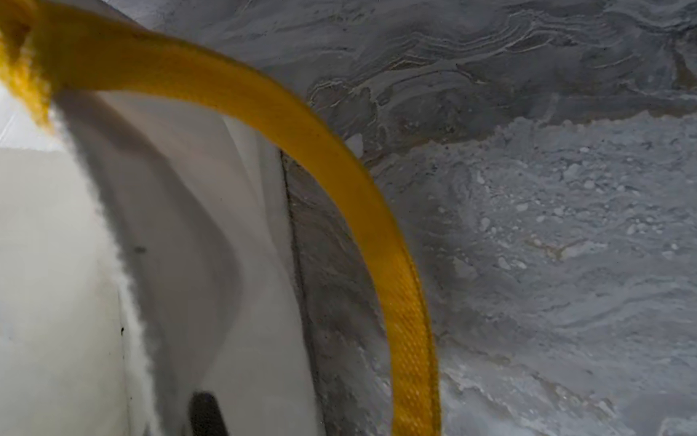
how far away is the point at <665, 415> from the camera in this shot
No need to be exact.
Roughly 22cm.
What is the depth value of the point at <580, 281>? No need to be exact.
Roughly 23cm.
Tell me if the point at <621, 355> is nearer to the camera than 30cm. Yes or no?
Yes.
Taking depth into account, what's the distance between the point at <621, 355> and the point at <329, 378>? No need to be exact.
Roughly 12cm.
What is the depth value of the point at <361, 67>? No need to be exact.
Roughly 27cm.
Could you estimate how far the point at <527, 260> is from the camera? No need to be exact.
Roughly 24cm.
What's the range from the camera to the point at <462, 40>? No need to be exact.
Roughly 26cm.
Checking: how far is the point at <329, 378> from my camera right now? No need to be exact.
Roughly 27cm.
